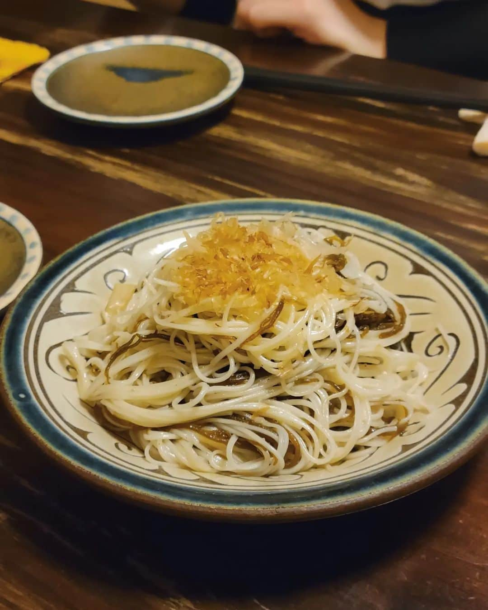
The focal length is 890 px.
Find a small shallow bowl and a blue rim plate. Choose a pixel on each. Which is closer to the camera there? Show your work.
Small shallow bowl: at (138, 80), depth ≈ 60.2 cm
Blue rim plate: at (149, 118), depth ≈ 54.4 cm
Depths: 54.4 < 60.2
Closer: blue rim plate
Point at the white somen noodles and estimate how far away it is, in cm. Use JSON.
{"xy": [253, 355], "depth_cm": 38.0}
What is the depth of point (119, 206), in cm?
49.8
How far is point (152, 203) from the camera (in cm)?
50.2
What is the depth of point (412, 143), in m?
0.550
